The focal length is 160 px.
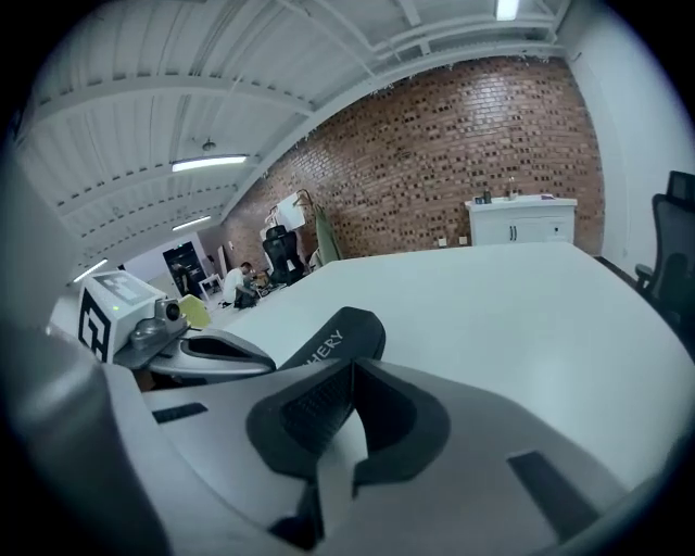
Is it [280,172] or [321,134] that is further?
[280,172]

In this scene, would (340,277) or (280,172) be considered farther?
(280,172)

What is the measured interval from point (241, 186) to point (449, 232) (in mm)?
4592

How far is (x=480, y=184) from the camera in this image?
4.256ft

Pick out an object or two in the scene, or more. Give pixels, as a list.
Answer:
- case [338,336]

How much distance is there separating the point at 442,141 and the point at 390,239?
132.1 centimetres

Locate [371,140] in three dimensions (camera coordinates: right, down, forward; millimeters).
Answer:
(264, -1698, 1658)

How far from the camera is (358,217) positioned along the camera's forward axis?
7.356 feet

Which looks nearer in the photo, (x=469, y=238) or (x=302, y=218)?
(x=469, y=238)

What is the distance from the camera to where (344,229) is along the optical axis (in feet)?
8.041

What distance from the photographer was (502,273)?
9.31 inches

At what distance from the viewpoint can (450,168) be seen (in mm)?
1396

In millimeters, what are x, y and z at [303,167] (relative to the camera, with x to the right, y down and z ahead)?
(-757, -1801, 2312)

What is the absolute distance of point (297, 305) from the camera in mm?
399

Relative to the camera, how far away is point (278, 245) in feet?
6.918

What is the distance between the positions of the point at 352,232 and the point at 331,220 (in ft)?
1.338

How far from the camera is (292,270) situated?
228.2cm

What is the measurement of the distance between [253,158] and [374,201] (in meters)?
2.809
